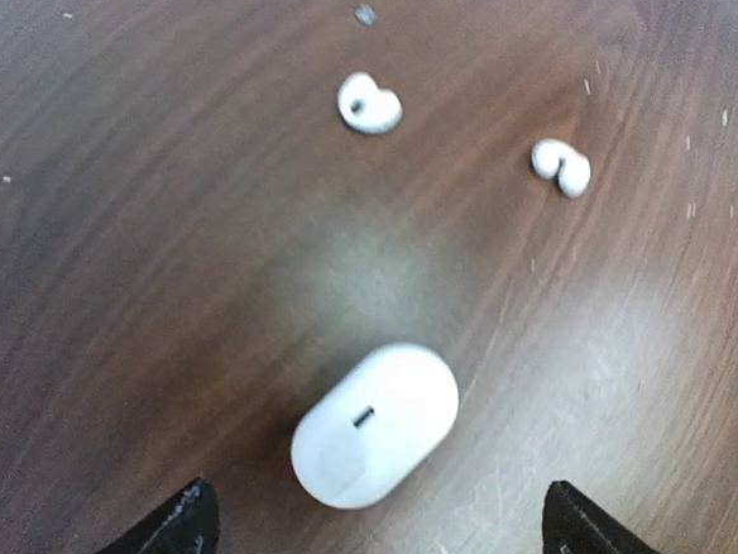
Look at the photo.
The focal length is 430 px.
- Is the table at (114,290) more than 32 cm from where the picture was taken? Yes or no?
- no
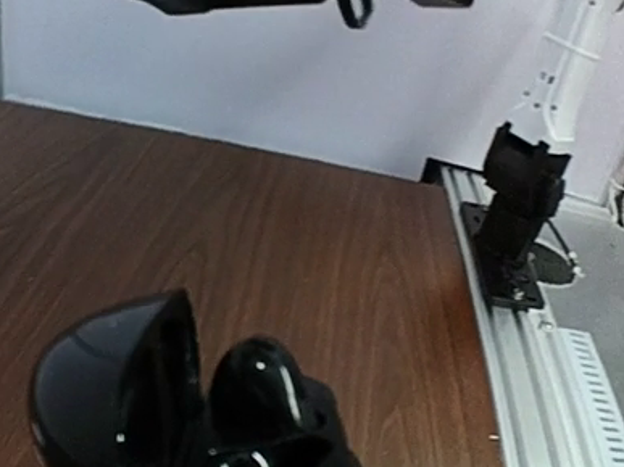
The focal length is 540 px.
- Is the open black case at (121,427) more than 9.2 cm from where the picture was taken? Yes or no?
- no
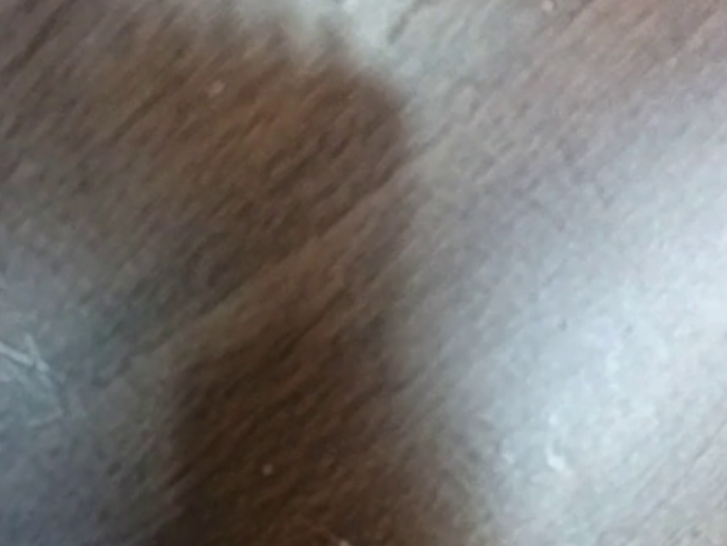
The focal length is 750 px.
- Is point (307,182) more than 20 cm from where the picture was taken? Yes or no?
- no
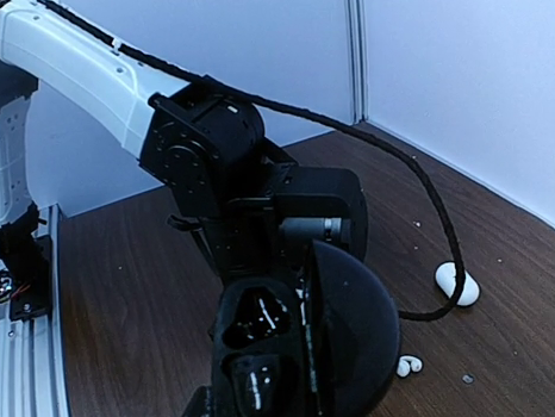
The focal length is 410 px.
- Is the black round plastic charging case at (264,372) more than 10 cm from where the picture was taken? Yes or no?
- no
